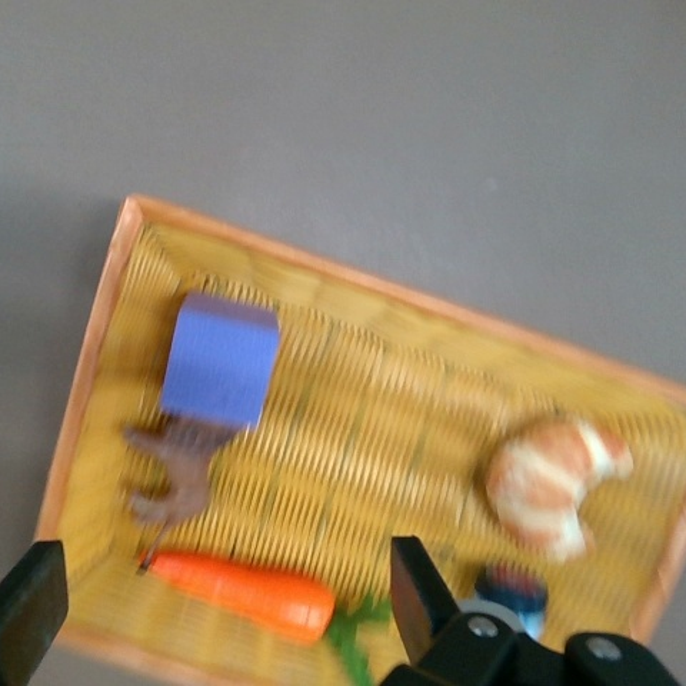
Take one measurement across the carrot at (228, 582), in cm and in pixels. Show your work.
True size ≈ 13.0 cm
Edges: (155, 556), (329, 619)
Size in pixels = √((329 − 155)² + (619 − 556)²) = 185 px
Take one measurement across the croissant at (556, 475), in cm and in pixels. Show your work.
True size ≈ 9.0 cm
Edges: (521, 542), (584, 422)
Size in pixels = √((584 − 521)² + (542 − 422)²) = 136 px
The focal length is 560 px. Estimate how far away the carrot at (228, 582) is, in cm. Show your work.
Depth = focal length × true size / size in pixels = 560 × 13.0 / 185 = 39.4 cm
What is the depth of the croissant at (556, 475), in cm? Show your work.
Depth = focal length × true size / size in pixels = 560 × 9.0 / 136 = 37.1 cm
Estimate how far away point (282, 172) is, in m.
0.371
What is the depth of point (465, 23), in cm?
35.9
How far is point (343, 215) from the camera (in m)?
0.376
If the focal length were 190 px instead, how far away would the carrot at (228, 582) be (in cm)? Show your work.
Depth = focal length × true size / size in pixels = 190 × 13.0 / 185 = 13.4 cm
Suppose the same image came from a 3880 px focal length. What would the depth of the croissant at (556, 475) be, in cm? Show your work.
Depth = focal length × true size / size in pixels = 3880 × 9.0 / 136 = 256.8 cm
